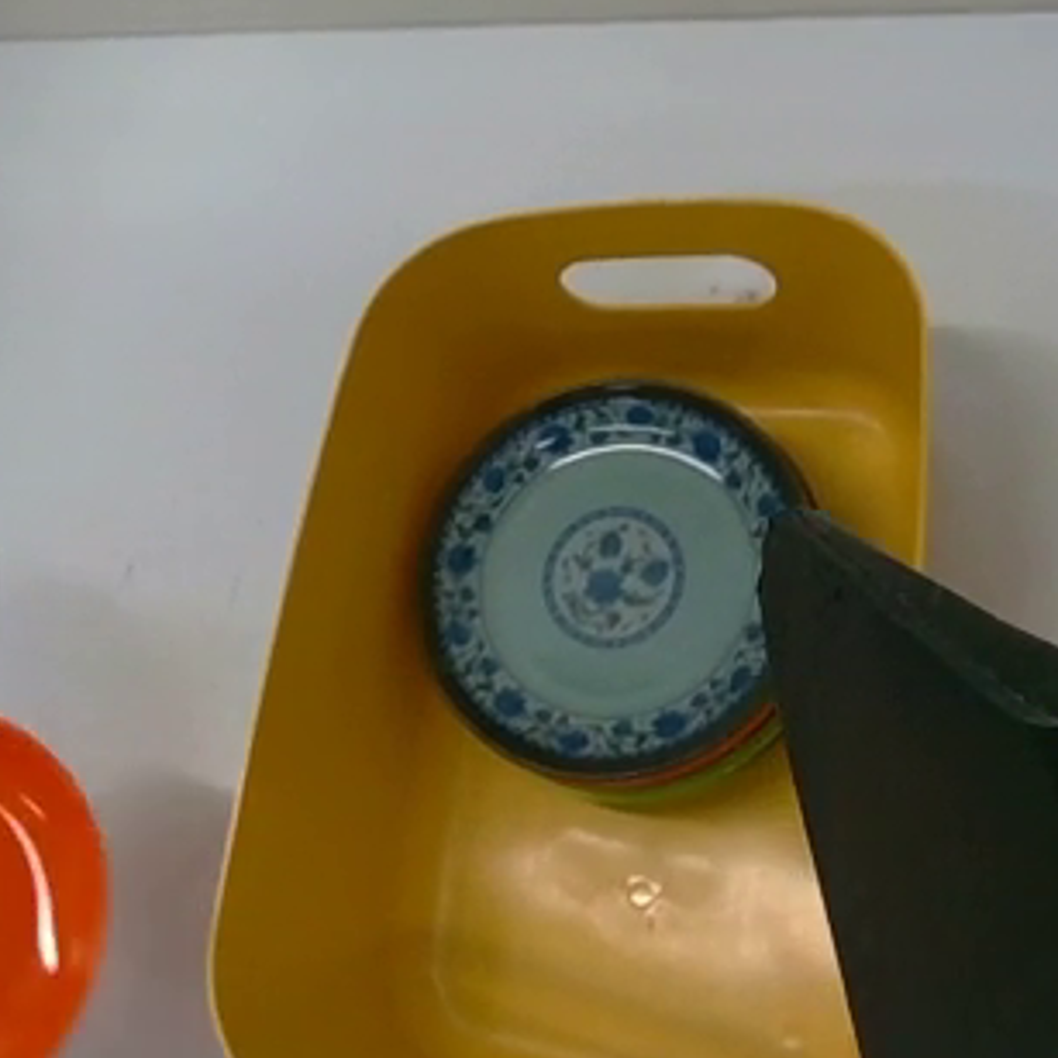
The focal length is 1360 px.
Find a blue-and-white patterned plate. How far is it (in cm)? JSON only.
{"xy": [601, 535], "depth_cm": 51.7}
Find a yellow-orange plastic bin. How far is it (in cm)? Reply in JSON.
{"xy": [463, 942], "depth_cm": 50.8}
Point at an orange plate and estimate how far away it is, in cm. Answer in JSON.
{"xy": [1, 925], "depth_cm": 48.7}
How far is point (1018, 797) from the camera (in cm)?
8.4
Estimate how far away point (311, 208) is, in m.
0.71
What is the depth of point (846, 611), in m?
0.12
